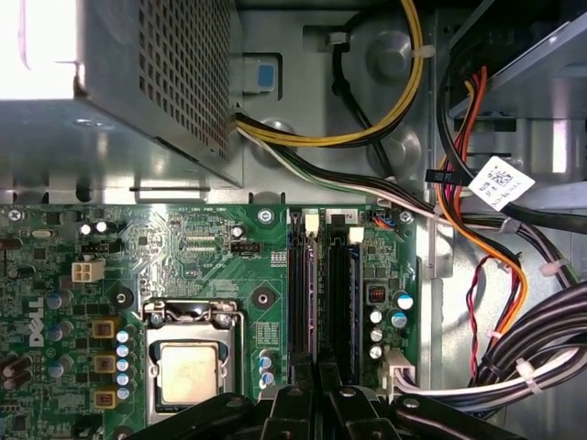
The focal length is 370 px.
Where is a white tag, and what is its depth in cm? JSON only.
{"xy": [498, 183], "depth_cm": 11.0}
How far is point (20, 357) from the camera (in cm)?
19.1
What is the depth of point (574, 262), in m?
0.21
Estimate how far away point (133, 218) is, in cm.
19.1
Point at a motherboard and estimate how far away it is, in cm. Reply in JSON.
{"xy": [143, 311], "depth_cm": 18.7}
